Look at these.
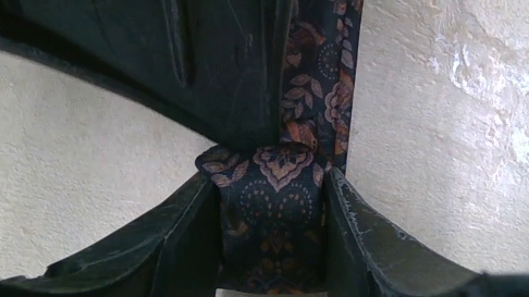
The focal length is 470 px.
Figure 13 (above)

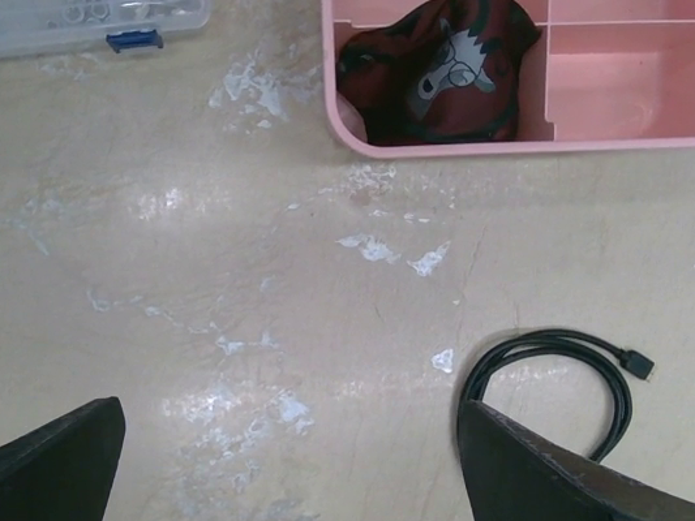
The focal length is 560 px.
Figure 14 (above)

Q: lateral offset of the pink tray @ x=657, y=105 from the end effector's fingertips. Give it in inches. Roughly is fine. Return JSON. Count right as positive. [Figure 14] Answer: {"right_in": 9}
